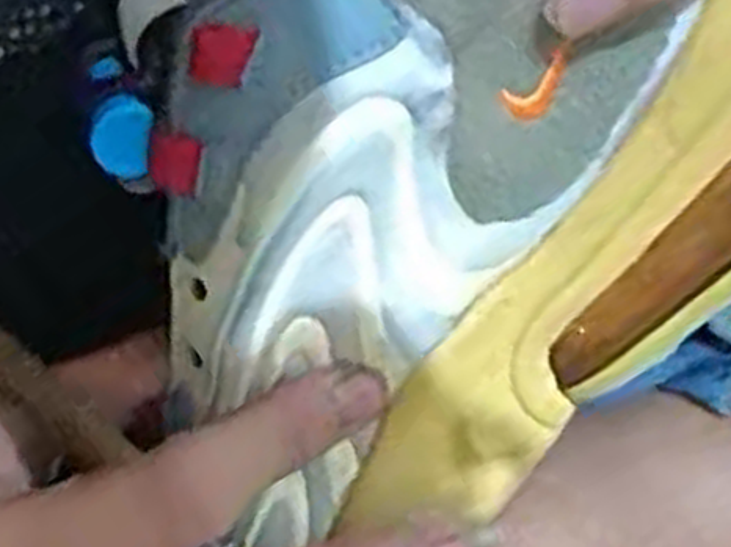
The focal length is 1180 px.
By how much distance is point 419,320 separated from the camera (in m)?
0.236

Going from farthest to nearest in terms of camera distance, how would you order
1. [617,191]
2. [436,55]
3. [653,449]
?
1. [653,449]
2. [617,191]
3. [436,55]

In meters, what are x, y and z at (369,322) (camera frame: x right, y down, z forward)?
(0.001, 0.010, 0.235)

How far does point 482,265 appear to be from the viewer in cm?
23.3

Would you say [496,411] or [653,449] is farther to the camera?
[653,449]

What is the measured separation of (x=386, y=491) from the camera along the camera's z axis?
0.816 ft

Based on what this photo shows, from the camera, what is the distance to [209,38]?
0.210 meters

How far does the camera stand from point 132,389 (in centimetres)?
25.2

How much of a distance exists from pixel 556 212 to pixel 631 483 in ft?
0.295

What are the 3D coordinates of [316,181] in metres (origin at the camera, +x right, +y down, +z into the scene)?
(-0.009, -0.017, 0.218)

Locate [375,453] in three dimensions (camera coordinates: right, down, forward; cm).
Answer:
(0.2, 3.8, 24.7)

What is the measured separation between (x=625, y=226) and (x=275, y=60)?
3.02 inches

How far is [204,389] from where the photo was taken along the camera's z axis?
0.787ft

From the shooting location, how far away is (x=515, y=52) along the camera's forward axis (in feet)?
0.695

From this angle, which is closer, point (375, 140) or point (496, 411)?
point (375, 140)

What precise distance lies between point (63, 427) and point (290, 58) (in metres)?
0.088

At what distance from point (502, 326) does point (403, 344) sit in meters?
0.021

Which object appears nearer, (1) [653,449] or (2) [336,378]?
(2) [336,378]

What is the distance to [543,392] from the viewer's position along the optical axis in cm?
24.8

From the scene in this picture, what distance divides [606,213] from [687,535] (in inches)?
3.71

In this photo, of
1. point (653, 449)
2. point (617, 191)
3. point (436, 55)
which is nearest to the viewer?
point (436, 55)

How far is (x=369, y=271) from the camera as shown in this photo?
0.230 metres

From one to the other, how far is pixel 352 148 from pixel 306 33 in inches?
0.86
